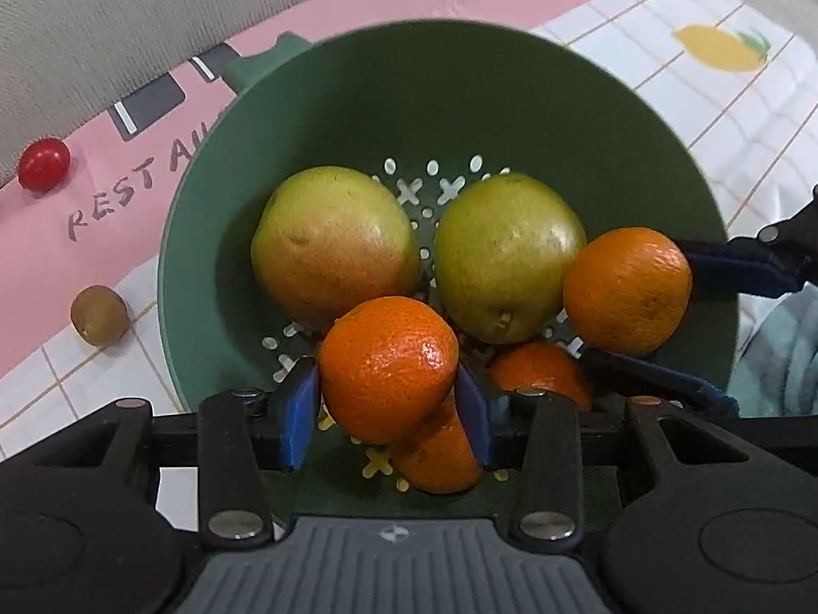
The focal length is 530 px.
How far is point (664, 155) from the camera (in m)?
0.184
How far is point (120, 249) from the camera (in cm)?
23.3
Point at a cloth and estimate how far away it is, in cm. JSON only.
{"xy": [711, 69], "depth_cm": 29.6}
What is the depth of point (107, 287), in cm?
21.1
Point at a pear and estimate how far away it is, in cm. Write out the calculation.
Position in the image: (334, 243)
Edges: (255, 277), (405, 211)
Size in pixels = sqrt((405 - 255)^2 + (277 - 211)^2) = 164 px
Actual size: about 6.0 cm
Distance = focal length * actual size / size in pixels = 530 * 6.0 / 164 = 19.4 cm
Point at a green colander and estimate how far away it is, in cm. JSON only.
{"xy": [661, 140], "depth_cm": 18.3}
